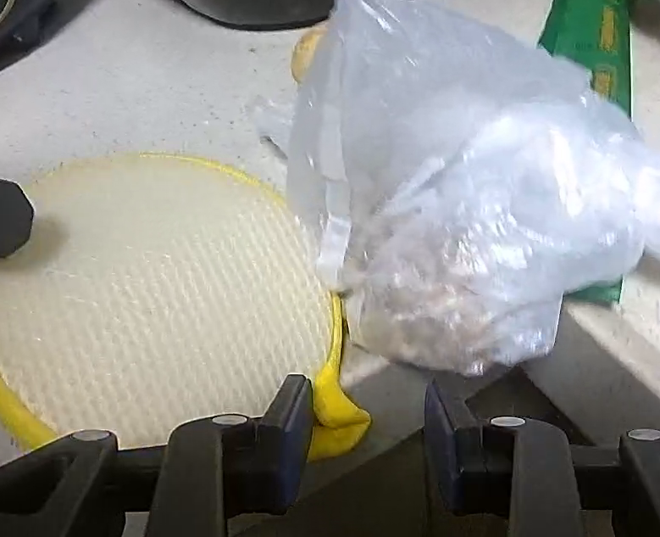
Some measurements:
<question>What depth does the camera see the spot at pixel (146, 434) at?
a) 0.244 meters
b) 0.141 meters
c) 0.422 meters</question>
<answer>b) 0.141 meters</answer>
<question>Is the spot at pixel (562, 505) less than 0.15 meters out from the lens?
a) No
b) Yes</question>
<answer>b) Yes</answer>
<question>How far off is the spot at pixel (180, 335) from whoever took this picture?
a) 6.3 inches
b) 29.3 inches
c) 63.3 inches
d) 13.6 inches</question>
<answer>a) 6.3 inches</answer>
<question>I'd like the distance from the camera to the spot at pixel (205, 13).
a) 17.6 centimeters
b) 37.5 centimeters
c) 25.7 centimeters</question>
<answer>b) 37.5 centimeters</answer>
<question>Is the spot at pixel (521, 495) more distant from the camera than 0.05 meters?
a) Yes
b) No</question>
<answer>a) Yes</answer>
